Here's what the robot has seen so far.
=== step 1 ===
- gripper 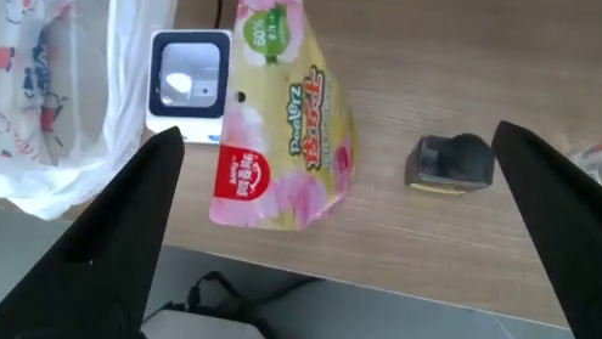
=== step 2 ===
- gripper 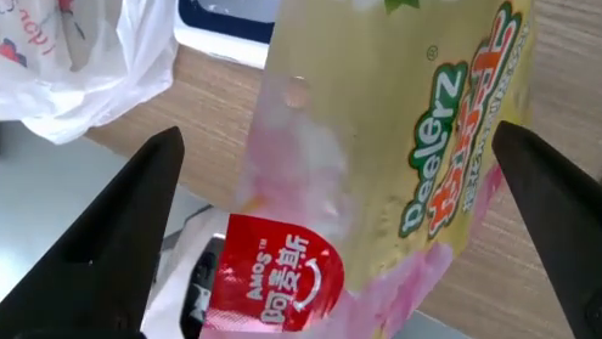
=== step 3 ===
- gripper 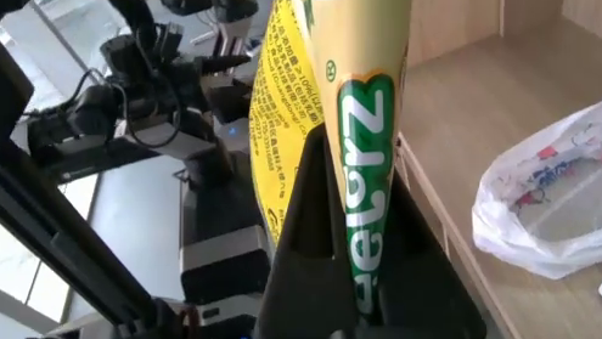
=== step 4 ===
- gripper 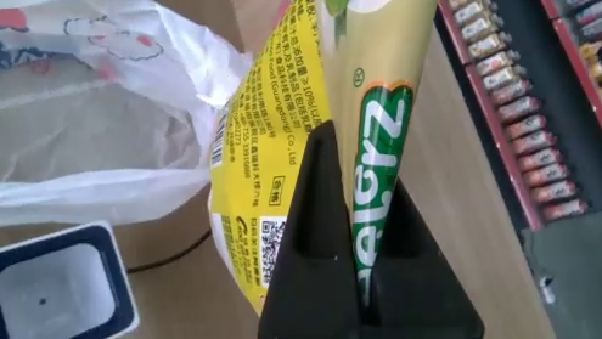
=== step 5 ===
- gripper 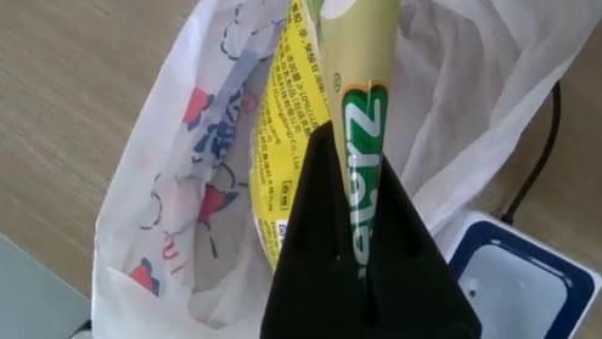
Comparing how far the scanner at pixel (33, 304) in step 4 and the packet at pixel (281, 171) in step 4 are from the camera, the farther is the scanner.
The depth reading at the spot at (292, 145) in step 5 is 143mm.
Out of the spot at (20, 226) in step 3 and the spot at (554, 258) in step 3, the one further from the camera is the spot at (554, 258) in step 3.
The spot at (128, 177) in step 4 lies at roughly 359mm from the camera.
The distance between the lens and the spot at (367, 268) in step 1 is 420mm.
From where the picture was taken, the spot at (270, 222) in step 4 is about 149mm away.
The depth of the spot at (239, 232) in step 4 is 164mm.
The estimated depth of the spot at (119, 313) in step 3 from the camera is 485mm.
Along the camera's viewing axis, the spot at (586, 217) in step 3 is 593mm out.
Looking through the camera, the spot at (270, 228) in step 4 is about 149mm away.
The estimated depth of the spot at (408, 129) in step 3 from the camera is 800mm.
